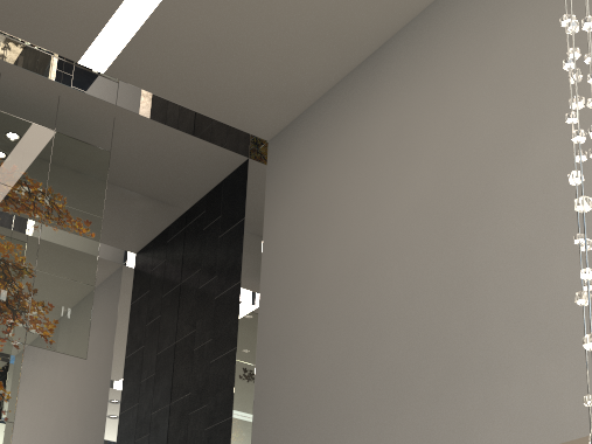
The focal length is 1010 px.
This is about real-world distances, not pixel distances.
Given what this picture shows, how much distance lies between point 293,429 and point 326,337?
65 centimetres

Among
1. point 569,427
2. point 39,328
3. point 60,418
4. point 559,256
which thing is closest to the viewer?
point 569,427

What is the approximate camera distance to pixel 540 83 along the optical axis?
5.62m

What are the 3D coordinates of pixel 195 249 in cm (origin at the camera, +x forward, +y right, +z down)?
(879, -87, 25)

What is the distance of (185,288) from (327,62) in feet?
8.10

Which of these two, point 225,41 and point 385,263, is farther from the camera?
point 225,41

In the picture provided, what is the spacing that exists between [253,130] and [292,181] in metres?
0.67

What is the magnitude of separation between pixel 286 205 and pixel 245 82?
3.03ft

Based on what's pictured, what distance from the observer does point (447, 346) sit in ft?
18.2

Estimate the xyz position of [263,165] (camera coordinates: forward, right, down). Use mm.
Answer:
(8157, -260, -429)

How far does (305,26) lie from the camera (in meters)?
7.03

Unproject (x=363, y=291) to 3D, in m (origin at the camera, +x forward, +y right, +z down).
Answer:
(6.40, 0.43, 0.44)

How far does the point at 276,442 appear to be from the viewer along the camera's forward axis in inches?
264

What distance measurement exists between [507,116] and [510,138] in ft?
0.50

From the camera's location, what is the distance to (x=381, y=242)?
6410 millimetres

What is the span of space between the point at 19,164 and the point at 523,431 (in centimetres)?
422

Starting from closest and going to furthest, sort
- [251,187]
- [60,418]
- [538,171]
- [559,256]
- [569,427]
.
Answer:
[569,427], [559,256], [538,171], [60,418], [251,187]

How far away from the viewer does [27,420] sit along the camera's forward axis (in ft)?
24.7

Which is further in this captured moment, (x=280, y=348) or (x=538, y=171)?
(x=280, y=348)

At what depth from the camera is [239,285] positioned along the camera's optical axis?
787cm

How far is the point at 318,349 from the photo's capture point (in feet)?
21.7

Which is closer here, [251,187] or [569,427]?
[569,427]

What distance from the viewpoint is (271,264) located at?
7542 millimetres
